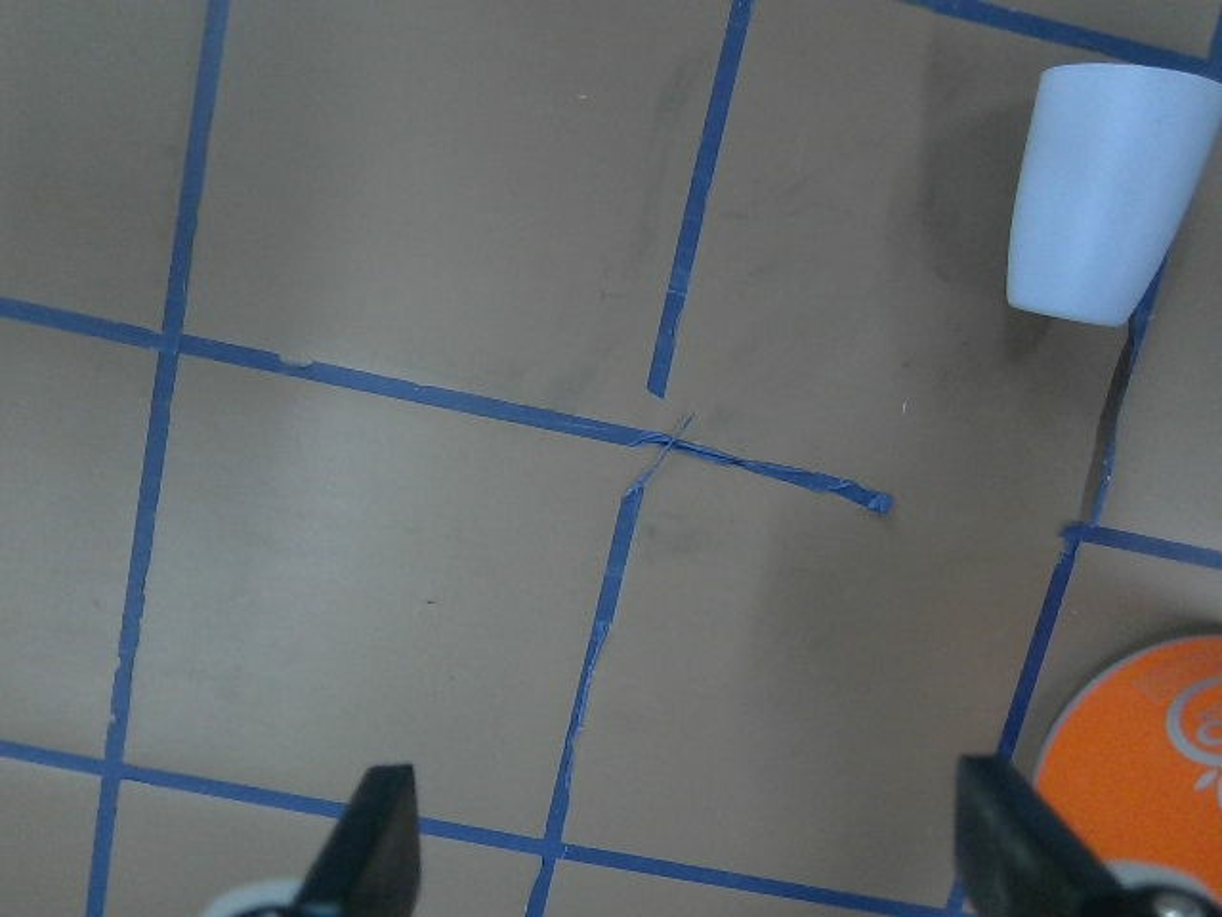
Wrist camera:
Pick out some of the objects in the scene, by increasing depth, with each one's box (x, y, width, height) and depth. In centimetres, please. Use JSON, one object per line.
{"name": "light blue cup", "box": [1008, 63, 214, 262], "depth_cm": 37.8}
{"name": "orange plate", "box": [1037, 636, 185, 262], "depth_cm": 46.5}

